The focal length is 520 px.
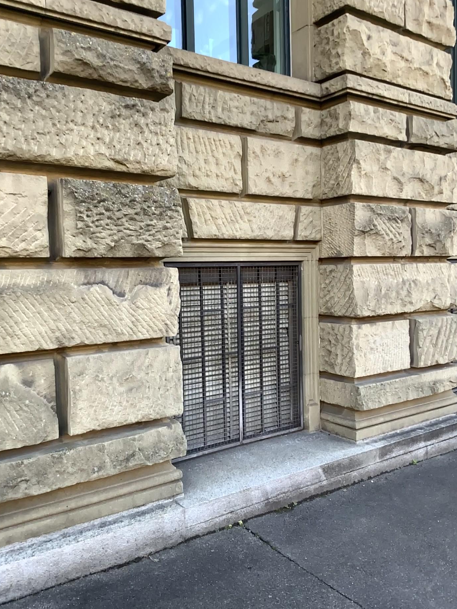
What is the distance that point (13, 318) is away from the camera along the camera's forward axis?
275cm

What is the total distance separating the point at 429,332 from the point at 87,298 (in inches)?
128

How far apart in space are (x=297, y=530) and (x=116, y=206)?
232 cm

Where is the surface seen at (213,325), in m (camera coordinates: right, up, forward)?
(-0.12, -0.17, 4.29)

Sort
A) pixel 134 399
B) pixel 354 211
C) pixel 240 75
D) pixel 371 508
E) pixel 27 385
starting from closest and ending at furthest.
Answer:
pixel 27 385, pixel 134 399, pixel 371 508, pixel 240 75, pixel 354 211

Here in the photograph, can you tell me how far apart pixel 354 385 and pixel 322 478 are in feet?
2.87

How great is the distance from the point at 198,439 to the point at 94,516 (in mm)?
1285

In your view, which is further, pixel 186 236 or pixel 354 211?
pixel 354 211

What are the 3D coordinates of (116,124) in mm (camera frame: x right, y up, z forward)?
(-655, 1053, 3060)

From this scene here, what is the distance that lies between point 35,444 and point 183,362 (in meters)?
1.49

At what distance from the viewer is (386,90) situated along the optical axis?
4.54 meters

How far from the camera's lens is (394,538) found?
3297 millimetres

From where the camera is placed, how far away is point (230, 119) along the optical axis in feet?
13.1

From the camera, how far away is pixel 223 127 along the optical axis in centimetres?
398

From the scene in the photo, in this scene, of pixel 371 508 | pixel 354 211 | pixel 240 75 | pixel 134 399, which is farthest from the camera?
pixel 354 211

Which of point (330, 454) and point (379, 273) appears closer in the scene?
point (330, 454)

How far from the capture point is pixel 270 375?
467 cm

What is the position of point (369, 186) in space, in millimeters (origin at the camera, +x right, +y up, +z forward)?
(1197, 1000, 4445)

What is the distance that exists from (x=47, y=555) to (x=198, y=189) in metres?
2.52

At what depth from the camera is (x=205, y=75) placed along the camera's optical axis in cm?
386

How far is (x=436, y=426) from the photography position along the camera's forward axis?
4.87 meters

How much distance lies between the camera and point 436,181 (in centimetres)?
489

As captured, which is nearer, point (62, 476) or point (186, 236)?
point (62, 476)
